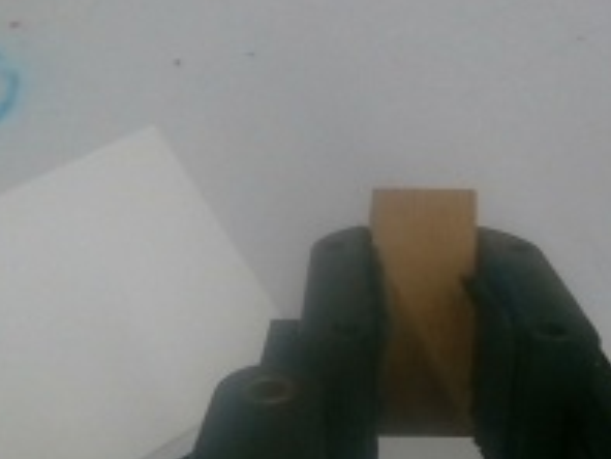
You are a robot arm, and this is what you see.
Judging by depth only, is the small wooden block seen at (423,302) nearer to the viewer than the spot at (373,181)? Answer yes or no. yes
Give me the depth of the spot at (35,361). 21.8 centimeters
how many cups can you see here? There are no cups in view.
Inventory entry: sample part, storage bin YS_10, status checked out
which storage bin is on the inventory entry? YS_10
The spot at (348,286) — depth? 8.9 centimeters
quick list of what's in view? wooden block, black gripper jaws, white sheet, blue mark
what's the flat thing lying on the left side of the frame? a white sheet, looks like paper
